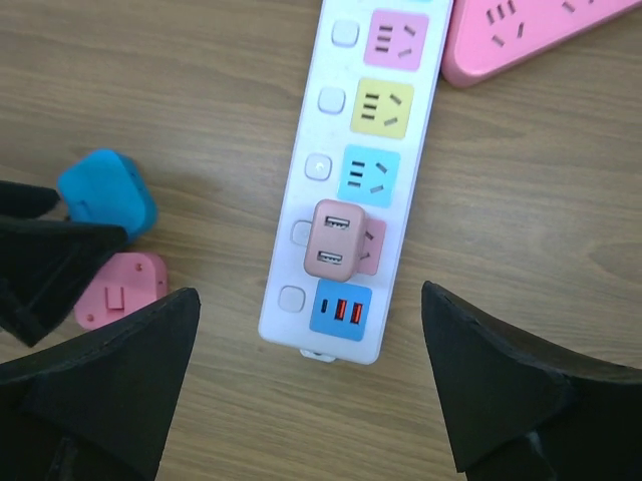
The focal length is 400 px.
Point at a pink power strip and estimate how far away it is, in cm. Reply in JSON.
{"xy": [522, 30], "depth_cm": 22.8}
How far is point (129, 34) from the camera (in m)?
0.291
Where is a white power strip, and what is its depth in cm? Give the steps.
Pixel: (326, 110)
Endpoints: (290, 161), (413, 186)
Size in pixels = sqrt((413 - 290)^2 + (186 - 161)^2) = 126 px
Physical size ≈ 7.7 cm
Distance = focal length * physical size / size in pixels = 400 * 7.7 / 126 = 24.4 cm
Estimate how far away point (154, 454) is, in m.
0.112
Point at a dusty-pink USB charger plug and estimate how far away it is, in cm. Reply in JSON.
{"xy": [336, 238], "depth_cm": 20.0}
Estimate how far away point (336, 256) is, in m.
0.202
